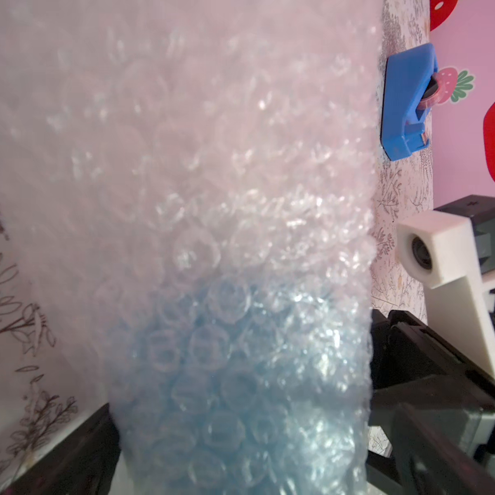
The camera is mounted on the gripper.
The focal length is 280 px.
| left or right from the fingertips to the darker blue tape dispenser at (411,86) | right |
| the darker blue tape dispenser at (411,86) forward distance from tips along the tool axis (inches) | 11.8 |
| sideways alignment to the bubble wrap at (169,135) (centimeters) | left: 1.9 |
